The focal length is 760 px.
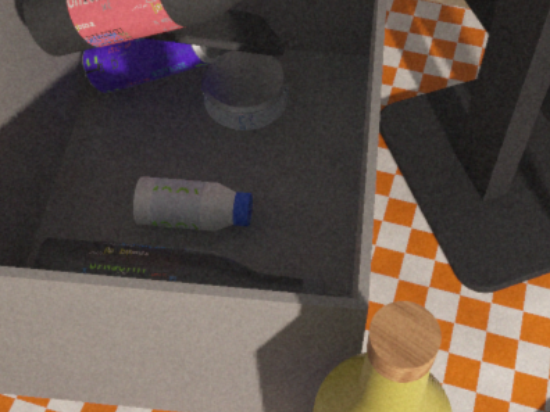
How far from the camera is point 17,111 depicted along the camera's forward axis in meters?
0.64

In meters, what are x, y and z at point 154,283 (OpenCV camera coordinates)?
(-0.066, 0.043, 0.427)

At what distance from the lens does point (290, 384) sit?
1.736ft

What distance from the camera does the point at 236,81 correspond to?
0.74 metres

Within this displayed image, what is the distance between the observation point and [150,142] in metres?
0.75

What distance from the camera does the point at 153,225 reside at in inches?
26.91

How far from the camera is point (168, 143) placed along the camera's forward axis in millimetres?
751

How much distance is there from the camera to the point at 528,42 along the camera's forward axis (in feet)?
1.75

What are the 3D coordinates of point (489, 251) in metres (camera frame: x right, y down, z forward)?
(0.188, 0.040, 0.666)

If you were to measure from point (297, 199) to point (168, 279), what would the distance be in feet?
0.53

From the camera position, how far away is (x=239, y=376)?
1.729ft

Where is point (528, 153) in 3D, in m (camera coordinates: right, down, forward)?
(0.242, -0.050, 0.721)

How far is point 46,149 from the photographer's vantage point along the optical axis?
0.70 meters
